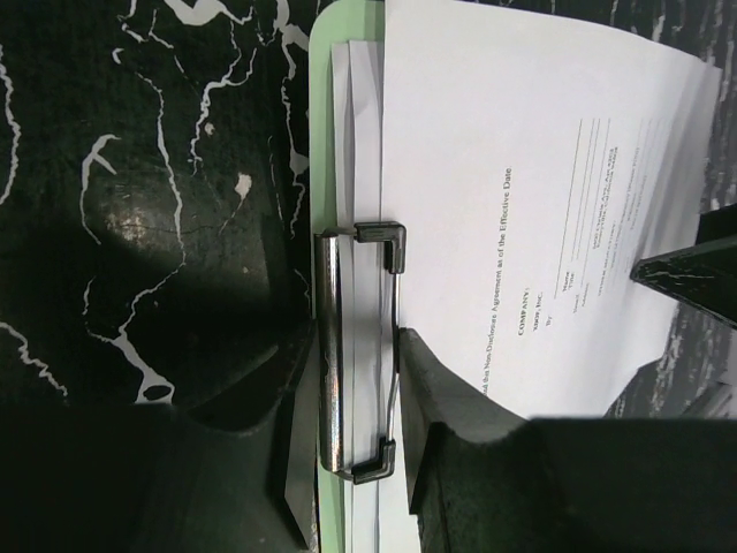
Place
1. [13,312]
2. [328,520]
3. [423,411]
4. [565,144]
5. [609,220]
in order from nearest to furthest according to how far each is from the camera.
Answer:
1. [423,411]
2. [13,312]
3. [328,520]
4. [565,144]
5. [609,220]

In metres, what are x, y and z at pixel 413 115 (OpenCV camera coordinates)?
(0.015, -0.055, 0.149)

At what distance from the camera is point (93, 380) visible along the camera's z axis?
11.8 cm

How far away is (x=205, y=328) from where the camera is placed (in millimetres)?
135

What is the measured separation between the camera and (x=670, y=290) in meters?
0.259

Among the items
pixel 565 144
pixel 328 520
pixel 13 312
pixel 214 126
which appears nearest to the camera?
pixel 13 312

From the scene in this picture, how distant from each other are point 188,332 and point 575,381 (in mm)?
249

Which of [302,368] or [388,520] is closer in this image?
[302,368]

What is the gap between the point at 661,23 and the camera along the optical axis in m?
0.307

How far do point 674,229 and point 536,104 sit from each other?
0.707 feet

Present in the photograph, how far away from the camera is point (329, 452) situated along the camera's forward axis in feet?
0.533

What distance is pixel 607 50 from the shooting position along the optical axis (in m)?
0.215

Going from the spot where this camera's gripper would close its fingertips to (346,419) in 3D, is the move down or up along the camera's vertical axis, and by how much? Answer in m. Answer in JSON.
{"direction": "down", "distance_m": 0.031}

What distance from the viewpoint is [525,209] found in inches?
8.00

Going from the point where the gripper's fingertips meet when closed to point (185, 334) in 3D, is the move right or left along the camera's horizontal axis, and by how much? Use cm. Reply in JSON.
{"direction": "left", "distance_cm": 5.2}

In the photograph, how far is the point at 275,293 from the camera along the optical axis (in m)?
0.148

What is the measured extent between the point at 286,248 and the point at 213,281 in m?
0.026

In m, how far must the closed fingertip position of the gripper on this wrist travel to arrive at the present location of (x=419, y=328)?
0.035

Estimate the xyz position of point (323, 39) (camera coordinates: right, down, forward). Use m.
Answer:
(-0.013, -0.068, 0.126)

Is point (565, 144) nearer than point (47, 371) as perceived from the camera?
No

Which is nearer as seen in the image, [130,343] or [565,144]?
[130,343]

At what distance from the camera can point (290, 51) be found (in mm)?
139

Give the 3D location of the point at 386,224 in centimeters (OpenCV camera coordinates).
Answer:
(0.5, -1.9, 14.9)

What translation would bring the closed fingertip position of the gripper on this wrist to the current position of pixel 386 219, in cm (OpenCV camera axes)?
(0.7, -4.0, 0.2)

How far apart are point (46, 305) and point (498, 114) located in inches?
6.41

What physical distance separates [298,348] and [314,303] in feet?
0.095

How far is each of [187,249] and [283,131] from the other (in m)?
0.048
